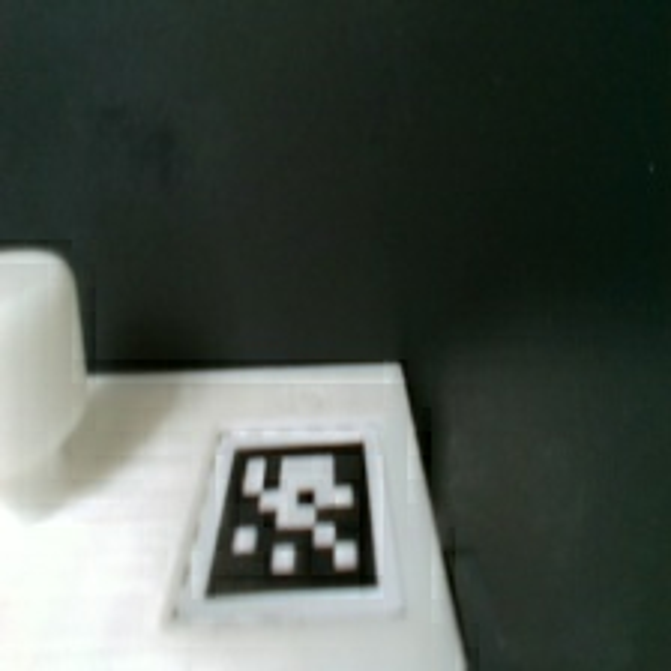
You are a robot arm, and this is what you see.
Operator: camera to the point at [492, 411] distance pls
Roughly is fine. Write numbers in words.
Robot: four inches
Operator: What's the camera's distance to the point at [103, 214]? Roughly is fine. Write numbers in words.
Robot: four inches
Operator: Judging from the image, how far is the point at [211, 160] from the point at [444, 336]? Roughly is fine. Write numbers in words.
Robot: two inches
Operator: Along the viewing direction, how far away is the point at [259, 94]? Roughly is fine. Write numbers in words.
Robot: four inches
